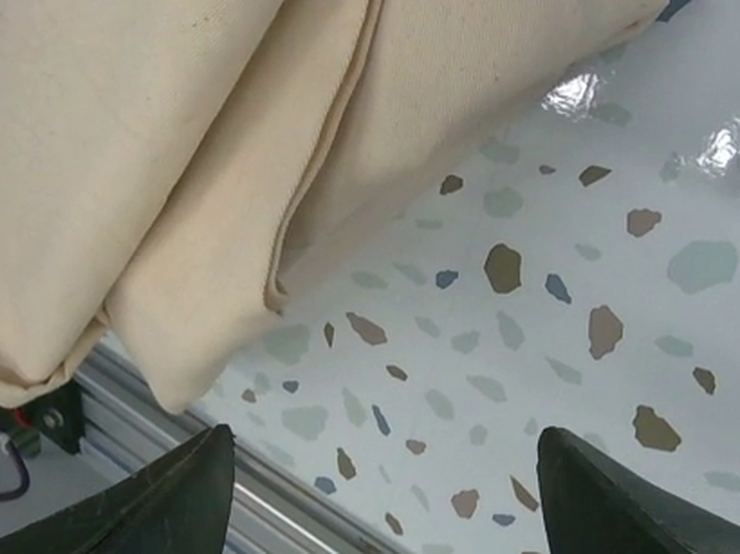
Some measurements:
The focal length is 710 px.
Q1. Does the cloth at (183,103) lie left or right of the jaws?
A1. left

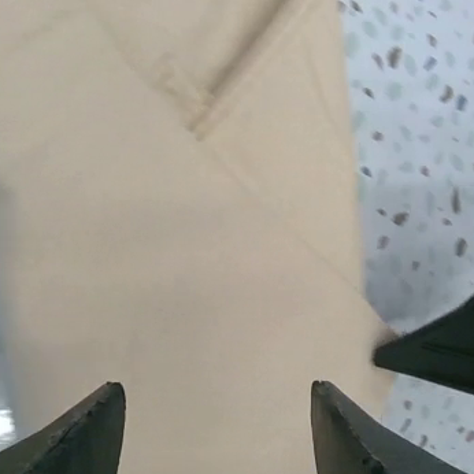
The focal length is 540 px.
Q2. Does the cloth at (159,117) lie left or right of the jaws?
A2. left

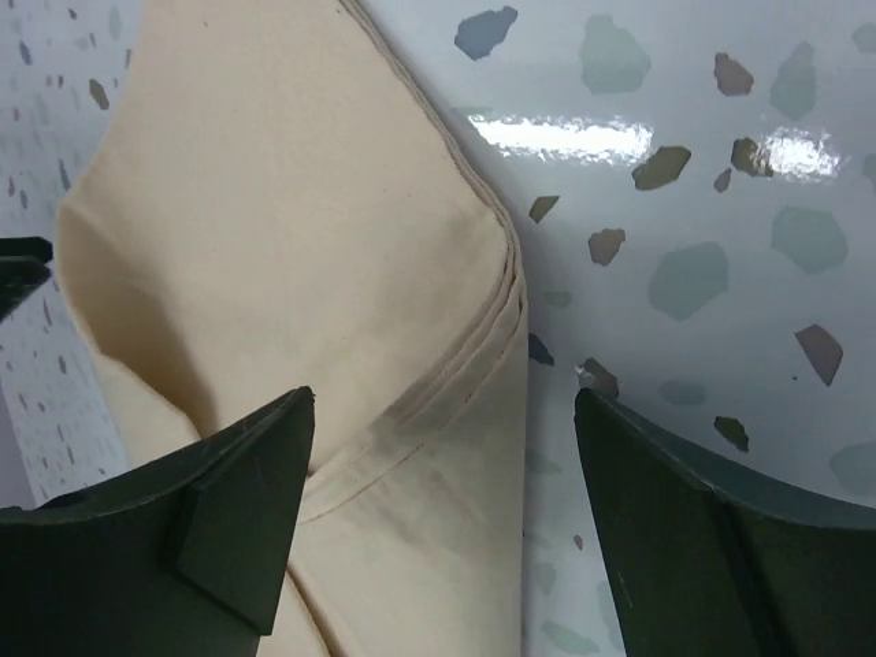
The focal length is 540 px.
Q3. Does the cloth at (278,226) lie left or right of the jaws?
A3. left

